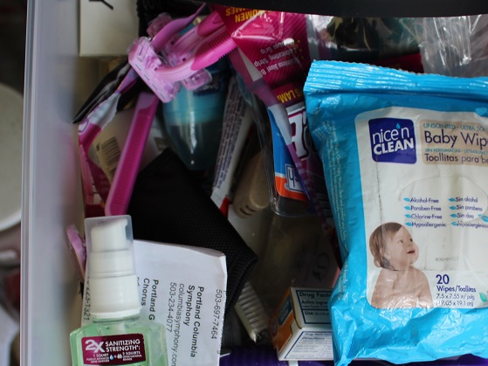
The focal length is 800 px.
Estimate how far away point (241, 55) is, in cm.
42.6
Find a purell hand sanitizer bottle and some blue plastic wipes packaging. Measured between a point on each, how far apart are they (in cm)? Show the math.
Purell hand sanitizer bottle: pixel (119, 357), depth ≈ 39.0 cm
Blue plastic wipes packaging: pixel (417, 213), depth ≈ 39.9 cm
Gap across the image ≈ 16.3 cm
Depth gap = 39.9 − 39.0 = 0.9 cm
Distance = √(gap across the image² + depth gap²) = √(16.3² + 0.9²) = 16.3 cm
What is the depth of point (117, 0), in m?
0.46
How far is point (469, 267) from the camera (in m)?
0.40
